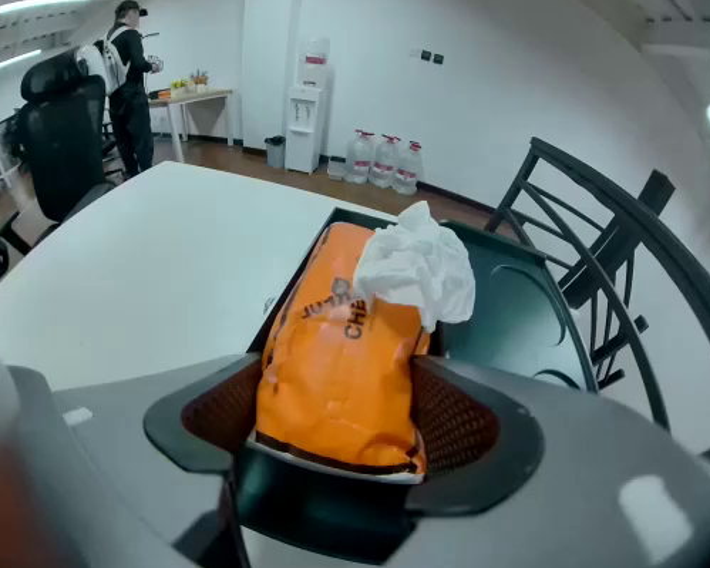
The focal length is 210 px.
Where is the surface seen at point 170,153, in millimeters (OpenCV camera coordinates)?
(-2355, -1619, 1846)

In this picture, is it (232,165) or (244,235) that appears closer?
(244,235)

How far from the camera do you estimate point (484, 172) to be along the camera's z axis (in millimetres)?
2026

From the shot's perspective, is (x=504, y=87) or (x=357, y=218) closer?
(x=357, y=218)

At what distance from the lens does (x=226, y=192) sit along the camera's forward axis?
0.948ft

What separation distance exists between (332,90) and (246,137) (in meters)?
1.18

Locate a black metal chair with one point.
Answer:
[613, 249]

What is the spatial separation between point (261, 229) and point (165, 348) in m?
0.17

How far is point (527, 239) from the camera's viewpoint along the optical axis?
0.92 metres

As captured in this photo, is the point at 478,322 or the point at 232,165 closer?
the point at 478,322

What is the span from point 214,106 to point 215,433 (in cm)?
340.1

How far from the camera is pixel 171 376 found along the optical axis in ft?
0.22

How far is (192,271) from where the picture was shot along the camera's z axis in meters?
0.19

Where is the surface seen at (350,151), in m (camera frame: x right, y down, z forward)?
(-0.023, -1.374, 1.987)

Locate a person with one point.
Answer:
(131, 59)

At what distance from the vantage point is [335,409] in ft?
0.33

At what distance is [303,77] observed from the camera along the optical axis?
1.41 m

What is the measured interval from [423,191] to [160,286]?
2595 mm

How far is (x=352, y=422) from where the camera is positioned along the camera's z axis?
9.9cm
